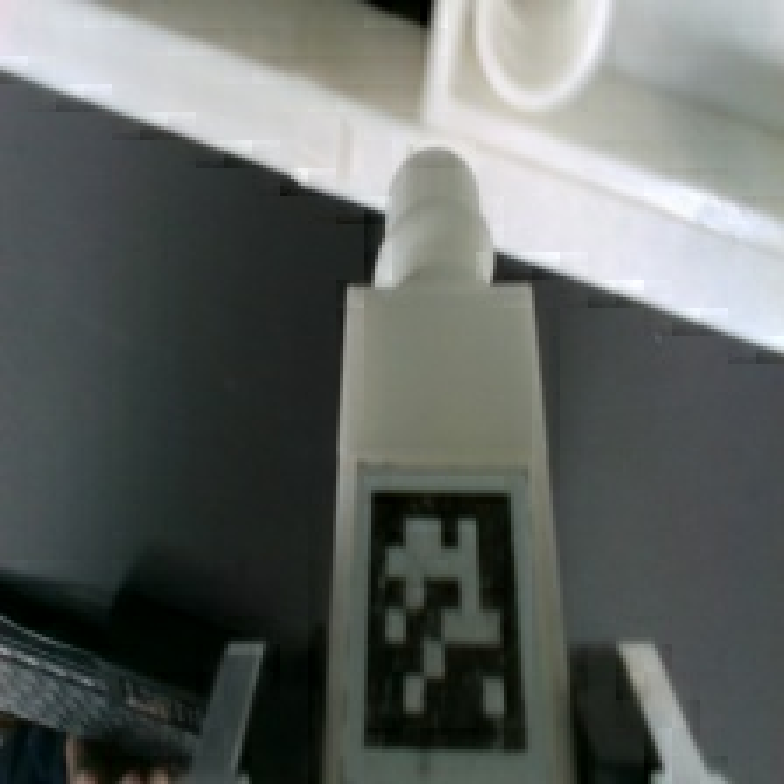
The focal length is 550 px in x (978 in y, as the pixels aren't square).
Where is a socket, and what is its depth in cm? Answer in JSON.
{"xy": [526, 43], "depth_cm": 15.4}
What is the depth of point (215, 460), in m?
0.303
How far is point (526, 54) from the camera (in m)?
0.154
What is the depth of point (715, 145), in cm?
16.8
